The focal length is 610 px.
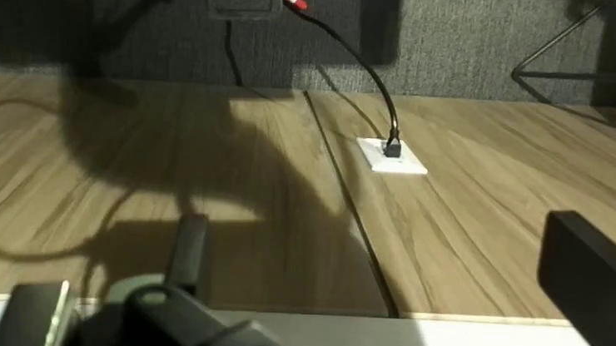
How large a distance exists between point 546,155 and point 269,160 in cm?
49.7

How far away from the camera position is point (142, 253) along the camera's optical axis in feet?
2.077

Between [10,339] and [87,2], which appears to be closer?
[10,339]

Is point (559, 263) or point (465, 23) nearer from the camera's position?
point (559, 263)

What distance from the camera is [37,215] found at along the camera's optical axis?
68.3 centimetres

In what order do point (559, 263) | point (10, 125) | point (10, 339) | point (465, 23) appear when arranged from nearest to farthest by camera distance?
1. point (10, 339)
2. point (559, 263)
3. point (10, 125)
4. point (465, 23)

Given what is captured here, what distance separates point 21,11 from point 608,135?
1.205 metres

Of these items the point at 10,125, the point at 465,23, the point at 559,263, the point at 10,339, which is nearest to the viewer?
the point at 10,339

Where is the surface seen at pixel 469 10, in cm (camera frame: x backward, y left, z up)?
(-134.8, -34.8, 35.3)

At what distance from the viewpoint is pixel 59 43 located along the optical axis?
125.6 centimetres

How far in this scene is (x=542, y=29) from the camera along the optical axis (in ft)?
4.544

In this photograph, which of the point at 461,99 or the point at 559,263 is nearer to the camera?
the point at 559,263

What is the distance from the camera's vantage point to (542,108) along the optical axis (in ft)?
4.588

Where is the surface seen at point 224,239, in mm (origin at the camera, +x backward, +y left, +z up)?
(-681, 95, -75)

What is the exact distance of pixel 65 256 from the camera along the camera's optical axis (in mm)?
610

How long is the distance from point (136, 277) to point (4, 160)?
1.203 ft

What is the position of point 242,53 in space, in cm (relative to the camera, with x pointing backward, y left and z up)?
(-130.8, 14.2, 25.7)

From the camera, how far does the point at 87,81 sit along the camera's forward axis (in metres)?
1.268

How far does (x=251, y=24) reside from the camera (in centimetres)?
128.9

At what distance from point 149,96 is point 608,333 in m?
1.148

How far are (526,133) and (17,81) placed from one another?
3.347ft

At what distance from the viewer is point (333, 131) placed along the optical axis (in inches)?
42.92

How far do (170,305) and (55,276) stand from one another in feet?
1.696
